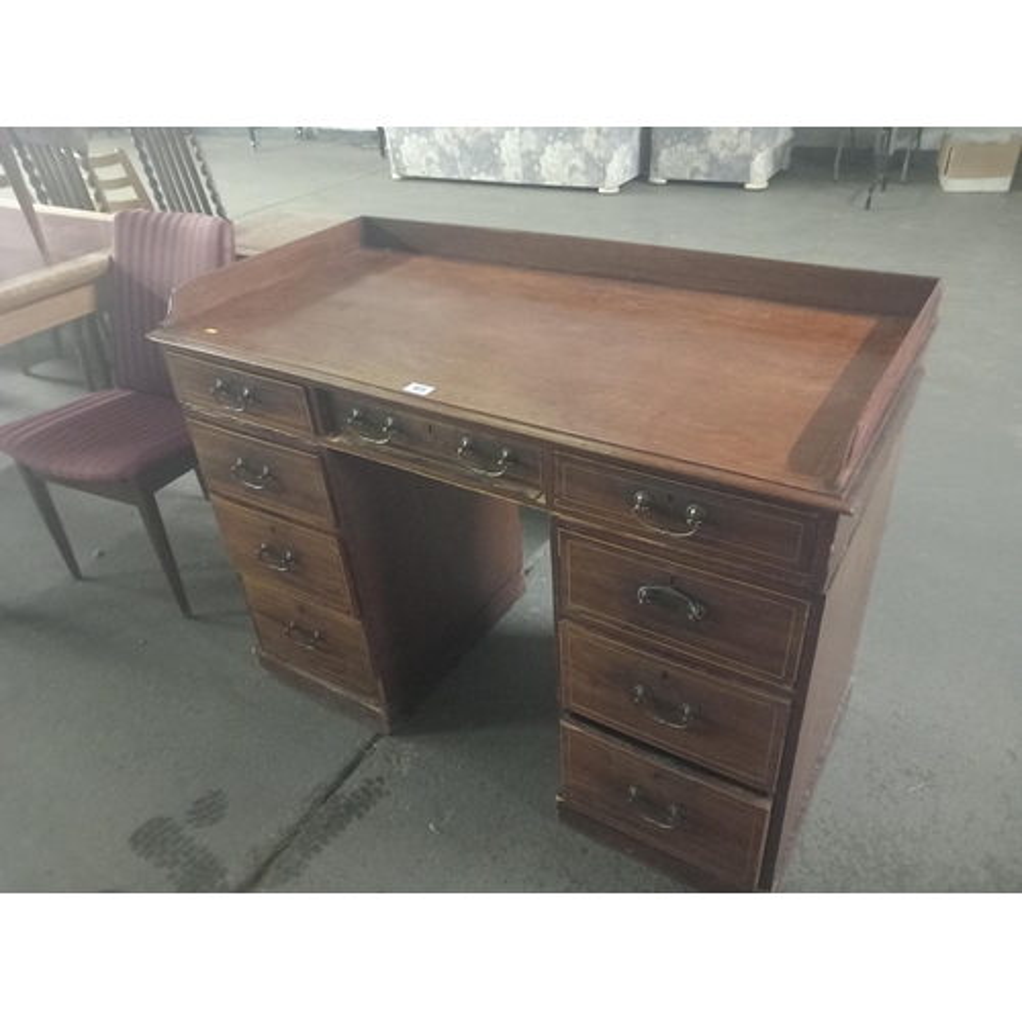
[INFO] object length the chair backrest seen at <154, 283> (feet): 1.4
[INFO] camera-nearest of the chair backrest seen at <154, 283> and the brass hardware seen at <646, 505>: brass hardware
